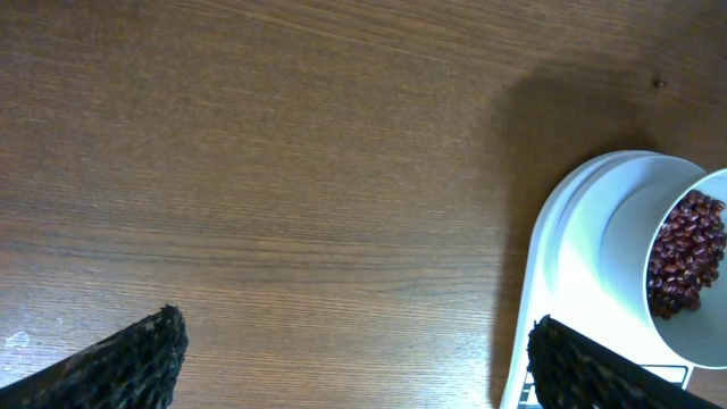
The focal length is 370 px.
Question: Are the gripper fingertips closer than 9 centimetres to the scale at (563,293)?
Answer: nope

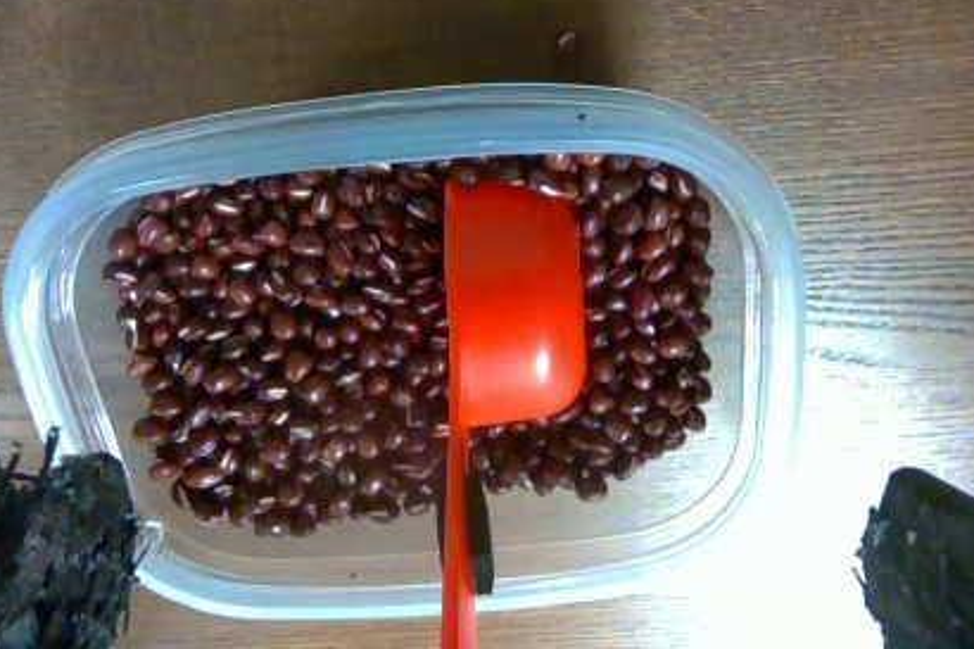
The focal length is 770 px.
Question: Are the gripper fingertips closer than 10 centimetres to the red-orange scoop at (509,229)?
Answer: yep

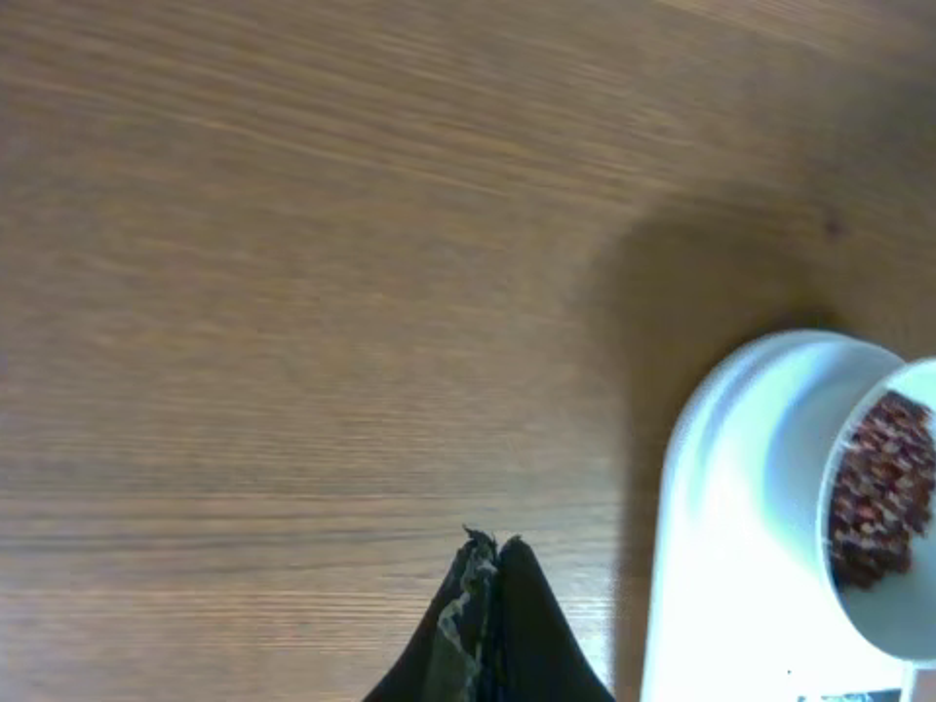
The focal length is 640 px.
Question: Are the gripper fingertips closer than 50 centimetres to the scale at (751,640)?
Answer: yep

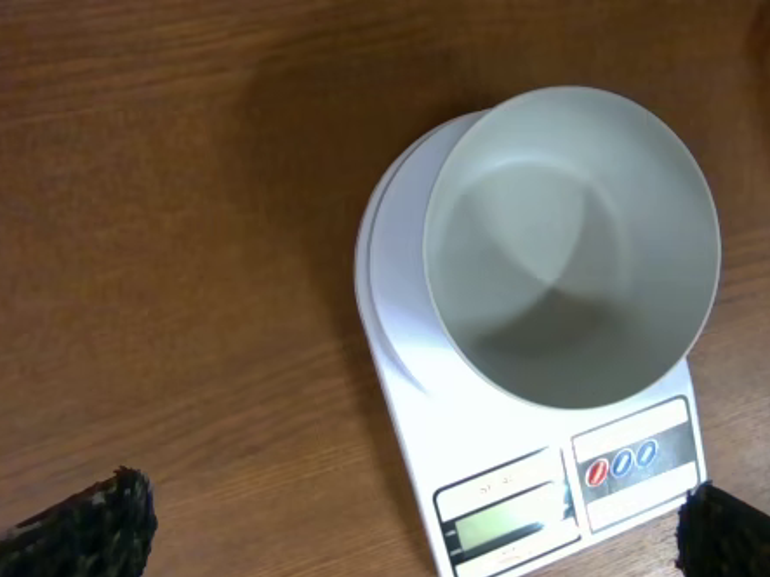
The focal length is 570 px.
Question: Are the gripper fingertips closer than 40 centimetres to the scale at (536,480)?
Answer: yep

